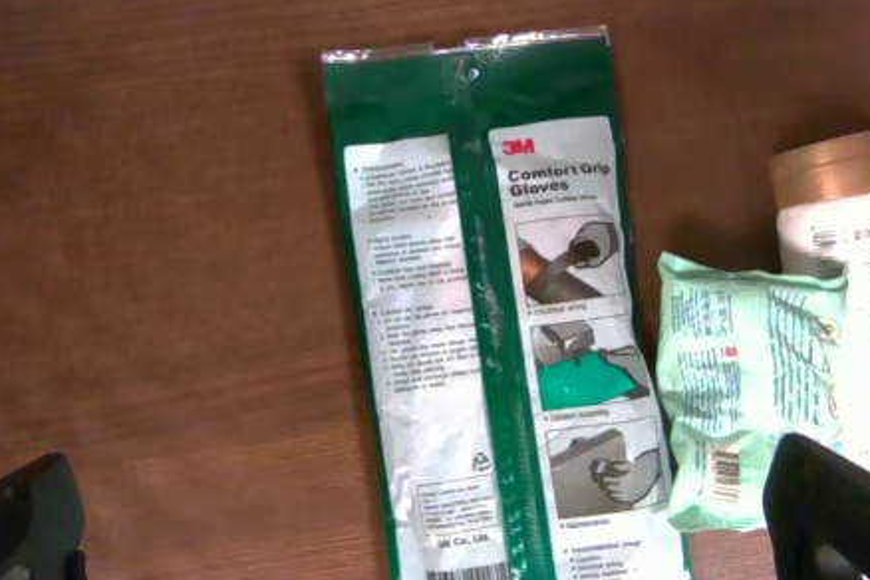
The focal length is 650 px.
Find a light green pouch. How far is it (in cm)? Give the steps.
Pixel: (749, 324)
Opposite edges: (736, 528), (753, 273)
Size in the image = √((753 − 736)² + (528 − 273)²) = 256 px
Real size ≈ 11.3 cm
Distance from the camera = focal length × real size ÷ size in the image = 650 × 11.3 ÷ 256 = 28.7 cm
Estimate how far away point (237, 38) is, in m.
0.327
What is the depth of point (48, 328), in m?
0.308
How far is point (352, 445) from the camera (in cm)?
30.6
